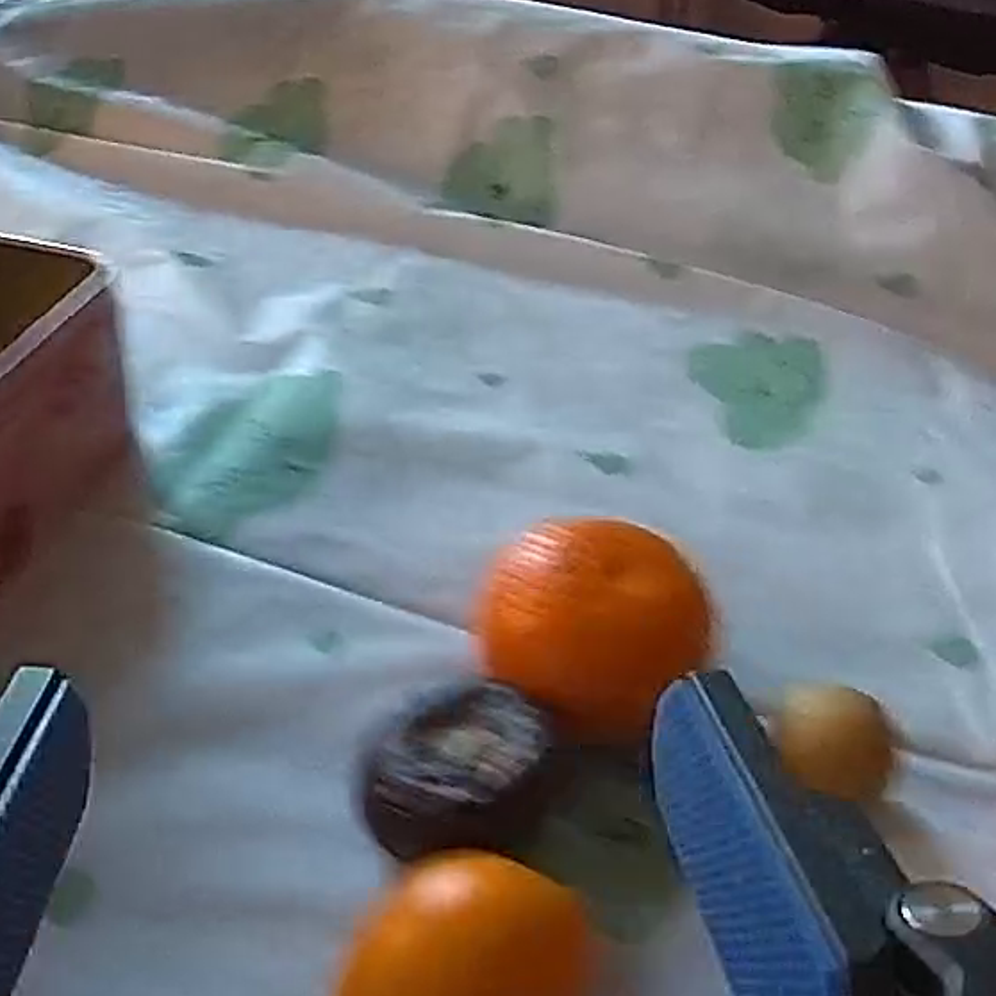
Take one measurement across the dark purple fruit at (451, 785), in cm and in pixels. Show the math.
True size ≈ 3.7 cm
Endpoints: (377, 845), (545, 712)
Size in pixels = √((545 - 377)² + (845 - 712)²) = 214 px
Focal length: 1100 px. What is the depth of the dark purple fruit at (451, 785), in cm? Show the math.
Distance from the camera = focal length × true size / size in pixels = 1100 × 3.7 / 214 = 19.0 cm
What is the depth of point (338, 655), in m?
0.22
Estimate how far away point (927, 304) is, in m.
0.34
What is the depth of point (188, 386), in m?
0.30
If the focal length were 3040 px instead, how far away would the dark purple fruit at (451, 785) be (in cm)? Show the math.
Distance from the camera = focal length × true size / size in pixels = 3040 × 3.7 / 214 = 52.6 cm
